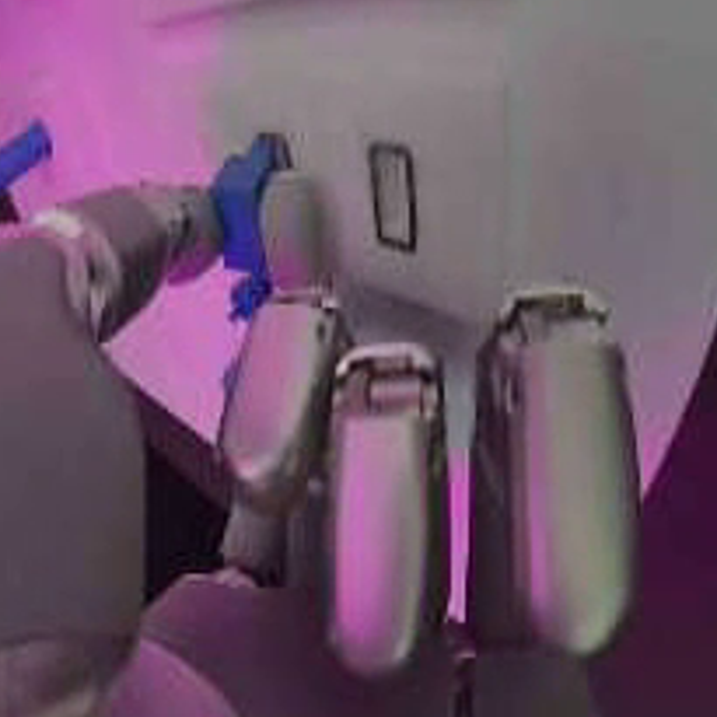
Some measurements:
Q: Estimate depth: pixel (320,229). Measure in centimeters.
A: 13.1 centimeters
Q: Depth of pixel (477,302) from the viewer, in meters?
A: 0.120 meters
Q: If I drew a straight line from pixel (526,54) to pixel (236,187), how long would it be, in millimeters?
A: 73 millimeters
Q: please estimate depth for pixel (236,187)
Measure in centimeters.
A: 11.5 centimeters
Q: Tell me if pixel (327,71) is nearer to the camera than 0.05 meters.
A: no
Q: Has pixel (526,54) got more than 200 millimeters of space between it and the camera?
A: no
